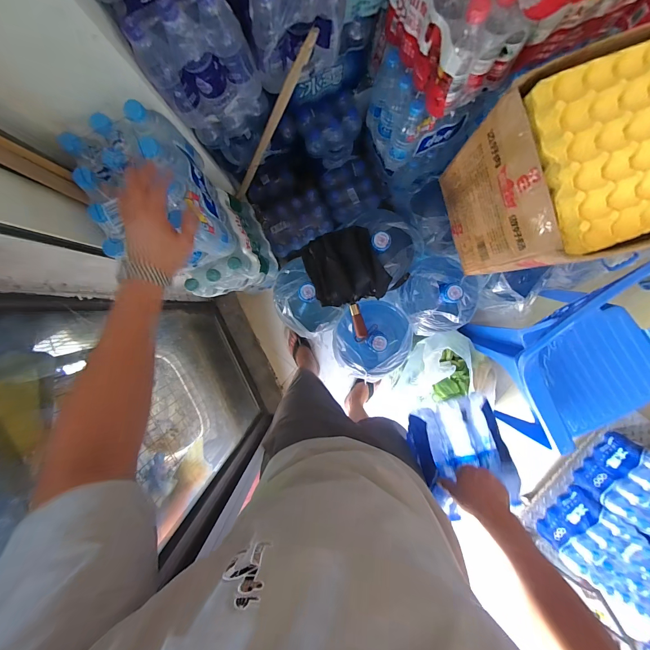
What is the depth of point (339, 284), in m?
0.910
